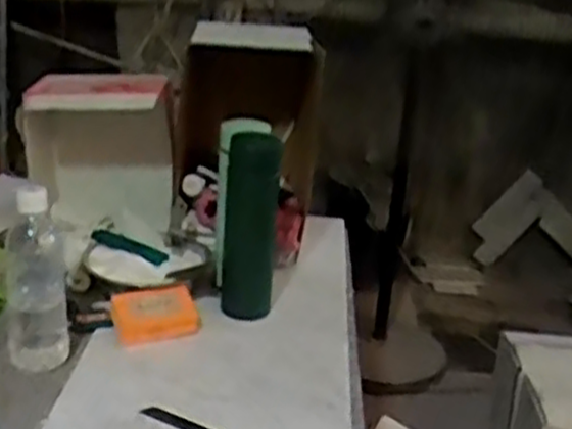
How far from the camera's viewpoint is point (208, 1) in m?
2.83

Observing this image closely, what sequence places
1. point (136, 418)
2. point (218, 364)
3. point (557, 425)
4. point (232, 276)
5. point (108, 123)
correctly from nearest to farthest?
point (136, 418), point (218, 364), point (232, 276), point (108, 123), point (557, 425)

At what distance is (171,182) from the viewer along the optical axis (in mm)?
1179

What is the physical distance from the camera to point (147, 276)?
1071 mm

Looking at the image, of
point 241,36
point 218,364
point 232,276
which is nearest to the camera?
point 218,364

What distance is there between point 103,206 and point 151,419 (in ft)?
1.60

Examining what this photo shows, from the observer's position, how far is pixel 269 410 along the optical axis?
87.6 centimetres

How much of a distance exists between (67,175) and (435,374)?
1.73 m

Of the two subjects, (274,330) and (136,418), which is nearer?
(136,418)

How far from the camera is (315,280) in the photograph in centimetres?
123.2

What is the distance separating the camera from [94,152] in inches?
48.62

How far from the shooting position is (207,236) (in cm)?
121.6

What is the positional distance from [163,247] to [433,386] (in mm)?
1649

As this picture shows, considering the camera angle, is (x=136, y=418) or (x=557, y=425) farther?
(x=557, y=425)

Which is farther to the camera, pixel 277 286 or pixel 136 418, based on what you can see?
pixel 277 286

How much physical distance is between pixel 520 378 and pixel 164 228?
92.2 centimetres

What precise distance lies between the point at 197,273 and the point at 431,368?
1.69 meters

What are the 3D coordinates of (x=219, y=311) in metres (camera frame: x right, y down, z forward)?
(-0.089, 0.128, 1.071)

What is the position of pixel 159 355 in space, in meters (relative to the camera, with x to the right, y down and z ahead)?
(-0.149, 0.167, 0.950)

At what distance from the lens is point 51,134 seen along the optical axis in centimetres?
123.7

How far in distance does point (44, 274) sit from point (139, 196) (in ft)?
1.00

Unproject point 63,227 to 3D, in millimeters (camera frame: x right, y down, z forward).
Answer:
(-355, 20, 1280)

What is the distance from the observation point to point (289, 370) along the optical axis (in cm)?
97.7
